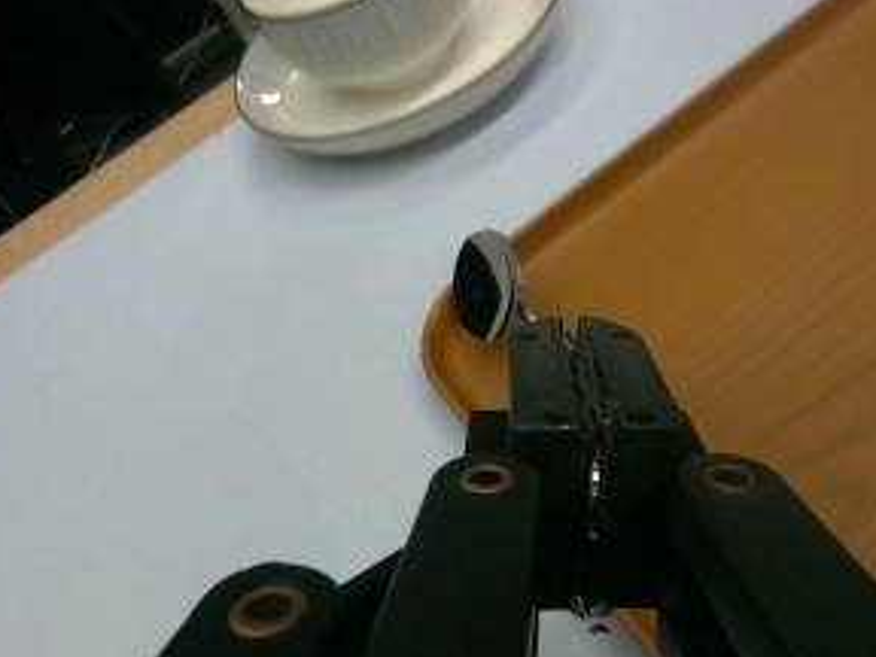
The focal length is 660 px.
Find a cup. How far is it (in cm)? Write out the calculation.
Location: (363, 38)
Edges: (266, 38), (451, 38)
Size in pixels = 451 − 266 = 185 px
Real size ≈ 8.3 cm
Distance = focal length × real size ÷ size in pixels = 660 × 8.3 ÷ 185 = 29.6 cm
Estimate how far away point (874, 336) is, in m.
0.199
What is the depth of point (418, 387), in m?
0.245
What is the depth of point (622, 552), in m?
0.083
